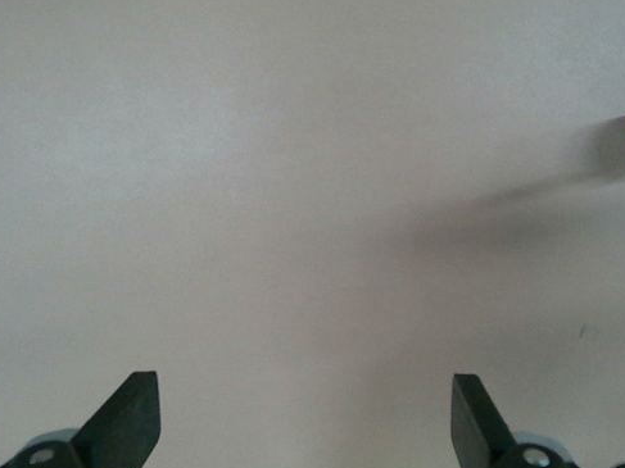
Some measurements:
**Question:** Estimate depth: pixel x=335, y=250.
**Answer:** ~640 millimeters

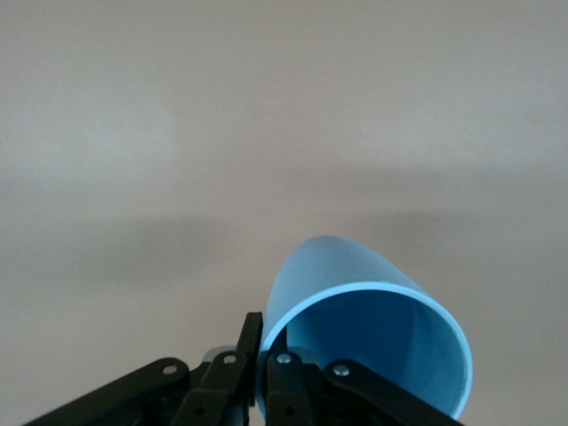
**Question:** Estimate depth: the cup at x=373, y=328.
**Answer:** ~199 millimeters

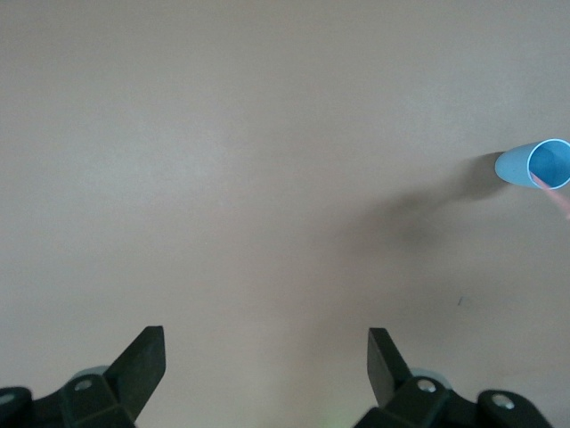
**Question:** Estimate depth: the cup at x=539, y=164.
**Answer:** ~598 millimeters

